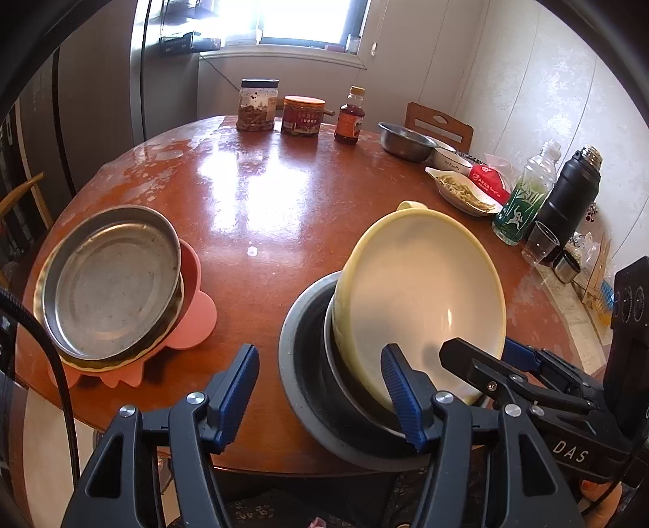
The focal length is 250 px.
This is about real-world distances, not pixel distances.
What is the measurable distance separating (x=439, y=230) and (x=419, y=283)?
1.41 inches

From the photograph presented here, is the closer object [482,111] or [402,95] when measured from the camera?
[482,111]

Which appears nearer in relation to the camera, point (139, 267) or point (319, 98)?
point (139, 267)

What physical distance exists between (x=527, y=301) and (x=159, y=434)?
43.8cm

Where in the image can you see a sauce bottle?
[349,118]

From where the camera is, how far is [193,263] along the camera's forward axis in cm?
18.6

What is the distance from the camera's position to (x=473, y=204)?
0.43 metres

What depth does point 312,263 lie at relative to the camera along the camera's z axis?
253 millimetres

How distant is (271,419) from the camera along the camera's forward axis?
0.491ft

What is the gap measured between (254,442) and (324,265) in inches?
6.98

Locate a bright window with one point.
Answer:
[300, 20]

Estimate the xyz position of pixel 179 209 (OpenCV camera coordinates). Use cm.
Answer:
(-18.5, -9.7, 27.6)

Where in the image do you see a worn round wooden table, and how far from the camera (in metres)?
(252, 190), 0.328 metres

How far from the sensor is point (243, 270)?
230 mm

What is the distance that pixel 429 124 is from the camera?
3.422ft

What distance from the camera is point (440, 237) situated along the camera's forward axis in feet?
0.46

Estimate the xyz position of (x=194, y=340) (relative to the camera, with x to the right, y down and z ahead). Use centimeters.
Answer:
(-8.5, 3.8, 14.7)

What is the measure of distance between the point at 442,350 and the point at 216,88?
1566 mm

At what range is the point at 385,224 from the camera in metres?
0.12

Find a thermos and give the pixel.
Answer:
(572, 195)
